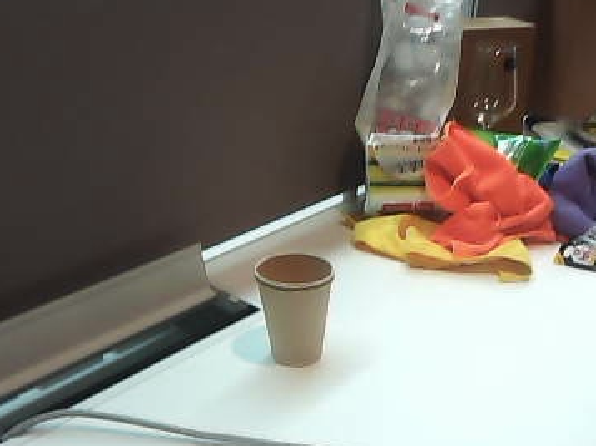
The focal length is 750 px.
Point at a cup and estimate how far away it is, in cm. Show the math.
Position in the image: (295, 310)
Opposite edges: (293, 253), (293, 366)
Size in pixels = 366 - 253 = 113 px
Real size ≈ 11.5 cm
Distance = focal length * real size / size in pixels = 750 * 11.5 / 113 = 76.3 cm
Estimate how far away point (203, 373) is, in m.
0.755
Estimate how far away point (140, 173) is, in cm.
82.1
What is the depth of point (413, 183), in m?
1.017
